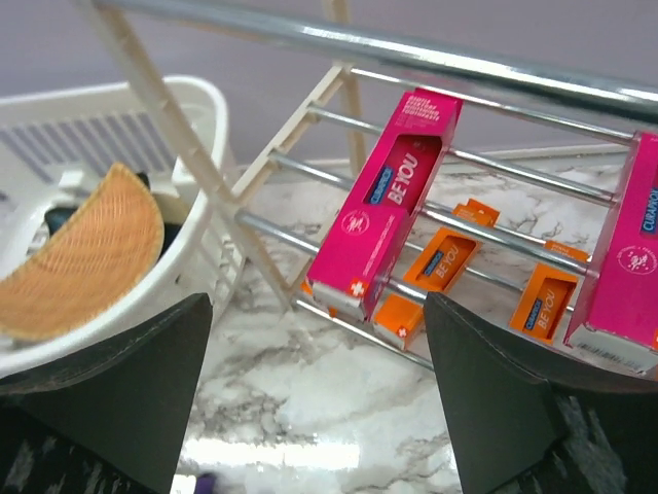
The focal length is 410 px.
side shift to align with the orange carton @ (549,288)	21 centimeters to the right
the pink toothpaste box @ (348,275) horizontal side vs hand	right
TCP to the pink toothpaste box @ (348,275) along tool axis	5 centimeters
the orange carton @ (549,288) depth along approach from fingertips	13 centimeters
